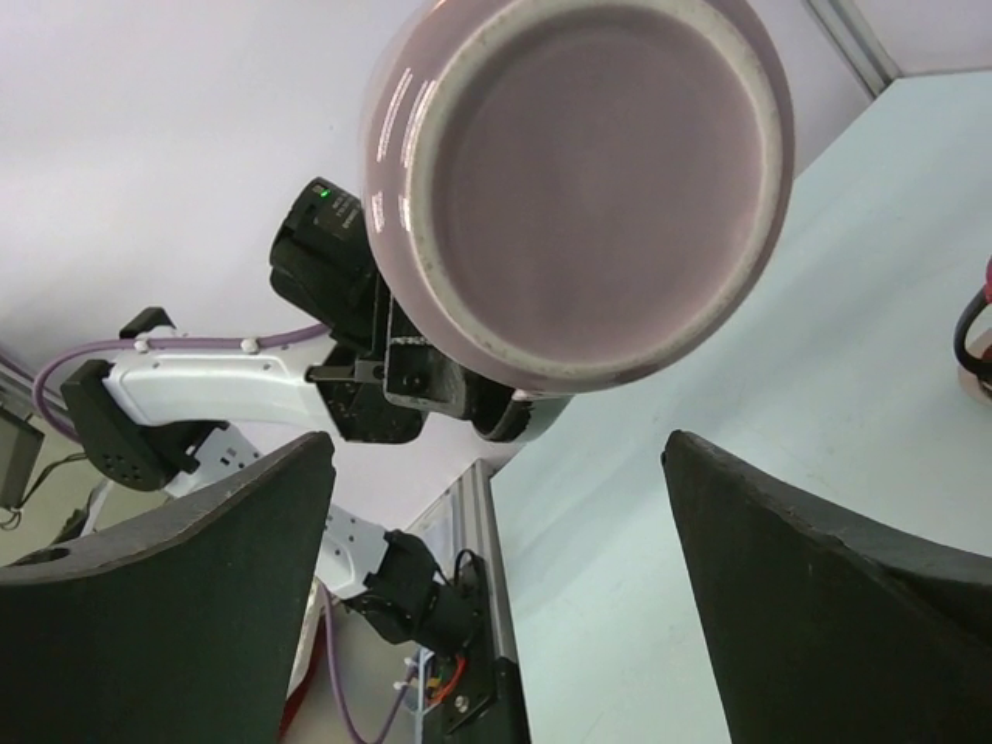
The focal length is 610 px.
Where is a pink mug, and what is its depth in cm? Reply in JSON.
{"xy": [580, 158], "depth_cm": 10.5}
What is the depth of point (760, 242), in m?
0.114
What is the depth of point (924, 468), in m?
0.381
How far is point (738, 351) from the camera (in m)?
0.604
